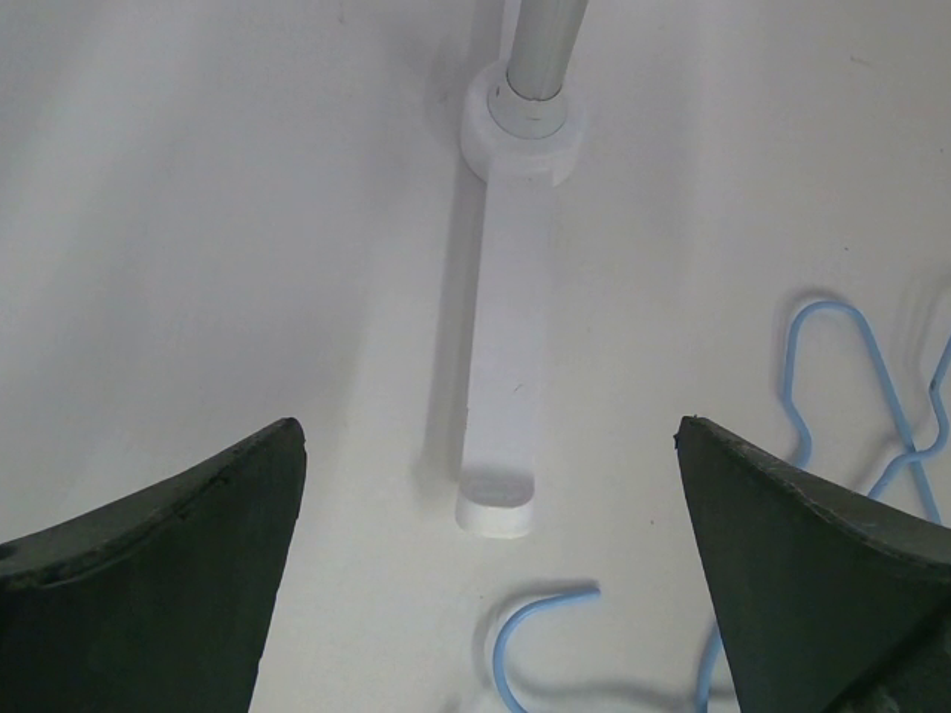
(1) Estimate the distance from the fingertips to the blue hook at (508, 627). (in mm) Digits only.
Solution: 131
